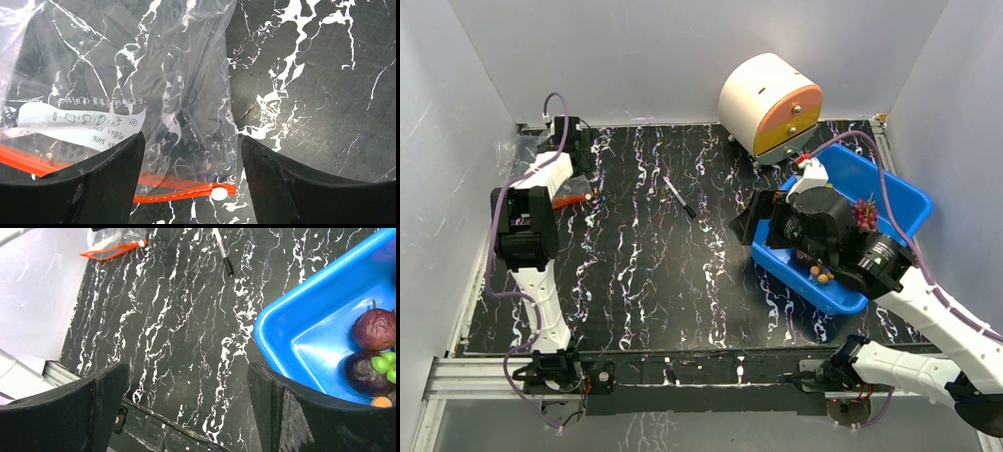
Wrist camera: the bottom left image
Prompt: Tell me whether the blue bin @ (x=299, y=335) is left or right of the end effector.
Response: right

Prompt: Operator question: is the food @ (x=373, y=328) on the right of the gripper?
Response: yes

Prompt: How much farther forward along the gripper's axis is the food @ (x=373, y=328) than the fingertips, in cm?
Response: 10.4 centimeters

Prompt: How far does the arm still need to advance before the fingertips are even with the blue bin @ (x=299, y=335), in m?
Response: 0.156 meters

